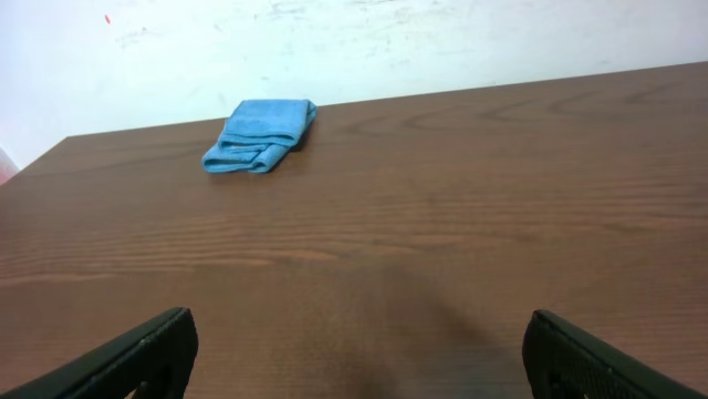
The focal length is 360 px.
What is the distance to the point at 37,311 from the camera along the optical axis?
1.069 feet

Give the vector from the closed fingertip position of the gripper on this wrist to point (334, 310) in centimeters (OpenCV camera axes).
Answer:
(-1.7, 5.5, 19.2)

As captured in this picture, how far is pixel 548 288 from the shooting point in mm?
277

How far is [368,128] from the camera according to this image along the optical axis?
0.53m

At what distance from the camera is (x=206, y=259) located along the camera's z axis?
353 millimetres

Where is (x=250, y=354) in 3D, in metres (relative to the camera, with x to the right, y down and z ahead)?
(-0.079, 0.114, 0.266)

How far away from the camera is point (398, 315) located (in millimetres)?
277

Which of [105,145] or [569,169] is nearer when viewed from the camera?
[569,169]

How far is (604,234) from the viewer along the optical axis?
1.028 ft

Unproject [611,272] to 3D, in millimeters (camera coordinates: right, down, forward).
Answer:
(201, 57, 282)

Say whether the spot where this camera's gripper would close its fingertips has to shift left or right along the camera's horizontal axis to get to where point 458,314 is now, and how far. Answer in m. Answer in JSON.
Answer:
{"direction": "right", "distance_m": 0.078}

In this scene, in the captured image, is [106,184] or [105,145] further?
[105,145]

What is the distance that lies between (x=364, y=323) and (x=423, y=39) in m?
0.47

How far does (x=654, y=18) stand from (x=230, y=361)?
73.4cm

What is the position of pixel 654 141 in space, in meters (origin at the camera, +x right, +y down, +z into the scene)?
(0.346, -0.068, 0.413)

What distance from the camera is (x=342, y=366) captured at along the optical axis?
0.821 ft

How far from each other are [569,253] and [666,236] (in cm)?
8.5

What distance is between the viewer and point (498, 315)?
26.5cm

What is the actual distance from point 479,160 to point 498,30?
27.0 cm

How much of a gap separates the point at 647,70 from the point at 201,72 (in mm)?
737

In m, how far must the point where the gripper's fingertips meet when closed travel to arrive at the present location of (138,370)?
0.05

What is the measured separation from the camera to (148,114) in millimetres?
670

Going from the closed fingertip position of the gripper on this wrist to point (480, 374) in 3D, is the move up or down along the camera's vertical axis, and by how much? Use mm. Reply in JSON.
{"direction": "down", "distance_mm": 80}

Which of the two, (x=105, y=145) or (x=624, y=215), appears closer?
(x=624, y=215)

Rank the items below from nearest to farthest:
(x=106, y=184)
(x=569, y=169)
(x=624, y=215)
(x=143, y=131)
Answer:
1. (x=624, y=215)
2. (x=569, y=169)
3. (x=106, y=184)
4. (x=143, y=131)

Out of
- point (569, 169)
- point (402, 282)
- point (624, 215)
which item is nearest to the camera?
point (402, 282)

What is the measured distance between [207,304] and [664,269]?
1.219ft
